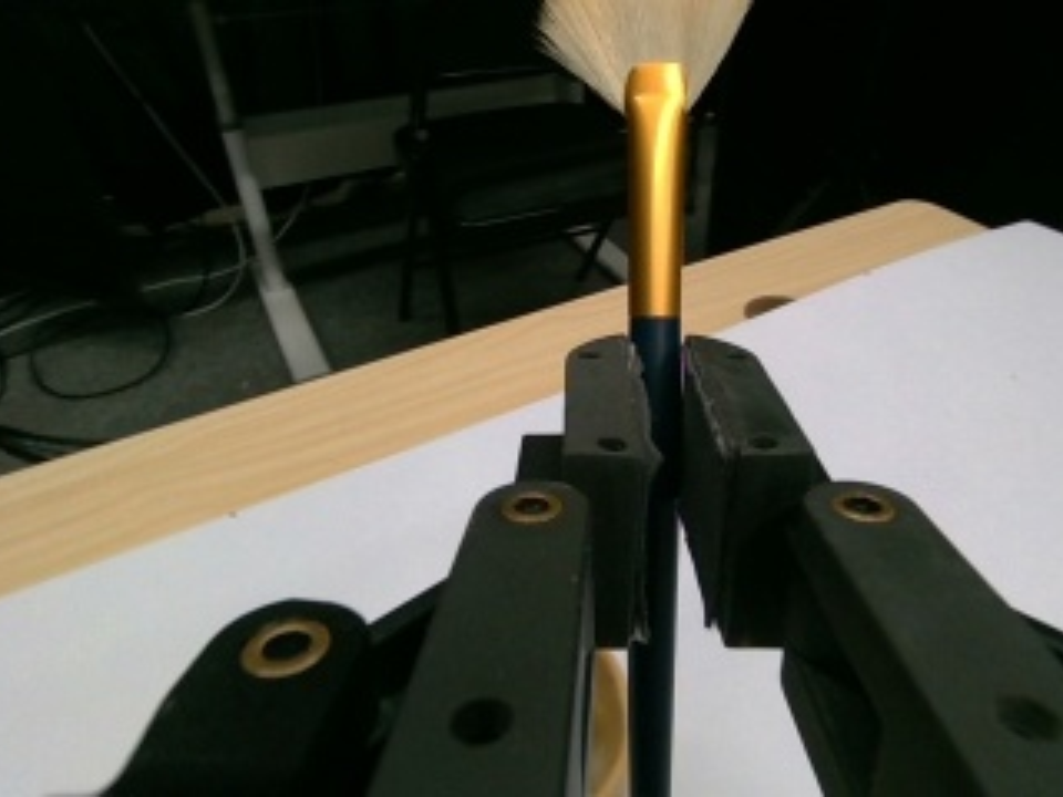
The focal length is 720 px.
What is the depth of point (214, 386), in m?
1.329
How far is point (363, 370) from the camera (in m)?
0.405
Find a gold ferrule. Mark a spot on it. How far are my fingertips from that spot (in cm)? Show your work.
Where the fingertips would meet: pixel (673, 440), depth ≈ 11.2 cm
Gold ferrule: pixel (652, 107), depth ≈ 9.1 cm
Forward = object depth − fingertip depth = 9.1 − 11.2 = -2.1 cm
Right of the fingertips ≈ -0.5 cm
Down from the fingertips ≈ -4.3 cm
Distance = √(forward² + right² + down²) = √((-2.1)² + (-0.5)² + (-4.3)²) = 4.8 cm
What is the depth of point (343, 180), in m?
1.818
